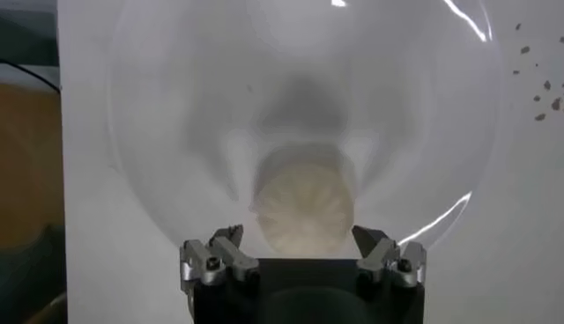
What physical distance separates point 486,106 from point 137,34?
29.2cm

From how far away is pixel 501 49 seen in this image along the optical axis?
0.848 ft

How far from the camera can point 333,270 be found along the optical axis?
15.9 centimetres

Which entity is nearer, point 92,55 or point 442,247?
point 92,55

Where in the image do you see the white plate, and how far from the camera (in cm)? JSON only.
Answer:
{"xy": [176, 131], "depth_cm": 23.9}

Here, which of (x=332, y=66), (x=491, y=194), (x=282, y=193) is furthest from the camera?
(x=491, y=194)

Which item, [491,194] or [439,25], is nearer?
[439,25]

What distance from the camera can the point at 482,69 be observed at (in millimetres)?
247

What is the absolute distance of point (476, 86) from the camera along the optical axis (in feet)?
0.821

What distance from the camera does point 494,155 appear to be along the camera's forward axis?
0.885 ft

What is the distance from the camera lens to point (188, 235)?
0.241 meters

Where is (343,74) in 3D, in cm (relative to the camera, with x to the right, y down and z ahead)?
(4.9, -7.7, 24.8)

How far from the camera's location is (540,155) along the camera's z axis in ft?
0.895

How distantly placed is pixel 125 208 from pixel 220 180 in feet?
0.284

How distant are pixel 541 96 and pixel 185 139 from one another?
1.056ft

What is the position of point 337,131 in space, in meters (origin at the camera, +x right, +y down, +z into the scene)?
(0.045, -0.029, 0.254)

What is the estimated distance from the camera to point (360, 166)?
0.259 metres

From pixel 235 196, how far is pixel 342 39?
0.161 metres
